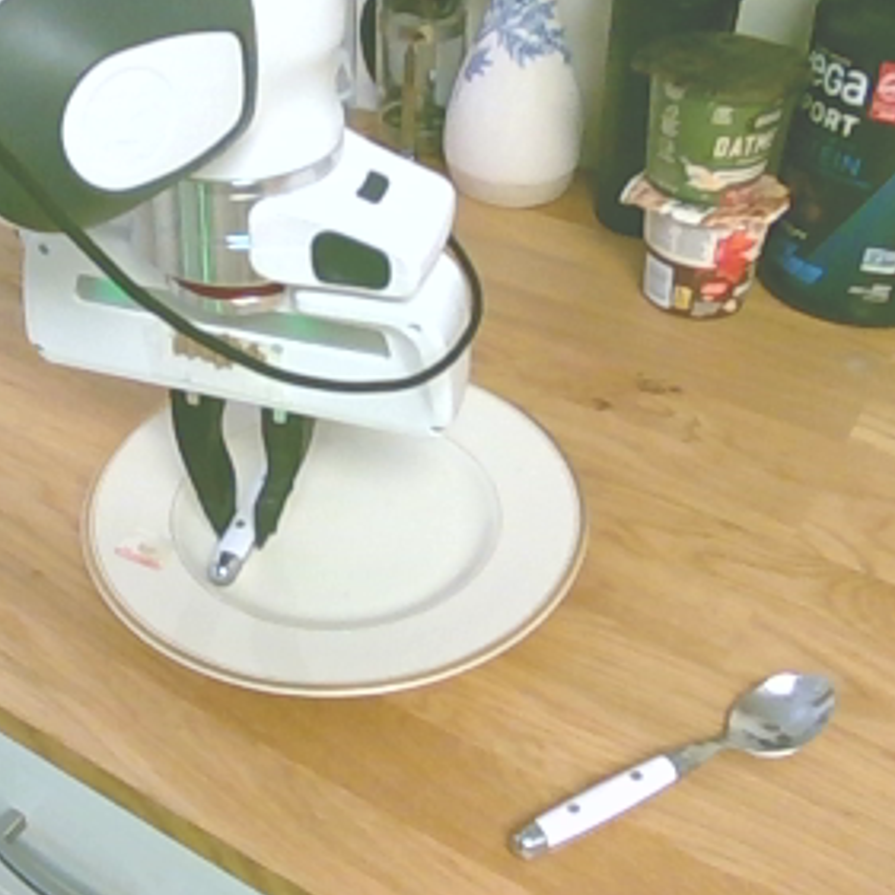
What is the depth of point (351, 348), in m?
0.523
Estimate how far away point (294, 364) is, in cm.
53.7
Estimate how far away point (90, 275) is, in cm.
54.3
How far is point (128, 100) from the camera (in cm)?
37.6
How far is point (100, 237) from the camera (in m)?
0.526
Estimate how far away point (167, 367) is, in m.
0.558
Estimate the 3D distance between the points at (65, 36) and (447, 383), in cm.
22.0
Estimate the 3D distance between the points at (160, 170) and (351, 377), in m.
0.159
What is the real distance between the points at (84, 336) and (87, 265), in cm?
3.8
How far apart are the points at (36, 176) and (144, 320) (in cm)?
17.3
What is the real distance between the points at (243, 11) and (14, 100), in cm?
8.0
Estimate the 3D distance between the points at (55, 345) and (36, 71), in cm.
22.5
